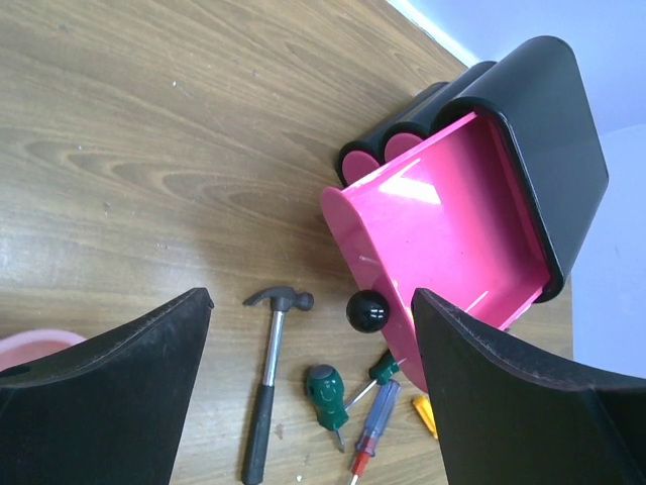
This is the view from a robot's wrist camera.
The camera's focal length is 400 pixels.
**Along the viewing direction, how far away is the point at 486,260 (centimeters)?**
35.4cm

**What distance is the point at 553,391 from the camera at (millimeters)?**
58mm

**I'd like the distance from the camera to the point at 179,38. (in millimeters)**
324mm

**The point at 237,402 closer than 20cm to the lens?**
No

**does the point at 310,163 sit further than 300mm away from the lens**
Yes

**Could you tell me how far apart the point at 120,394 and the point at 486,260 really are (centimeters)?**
32.9cm

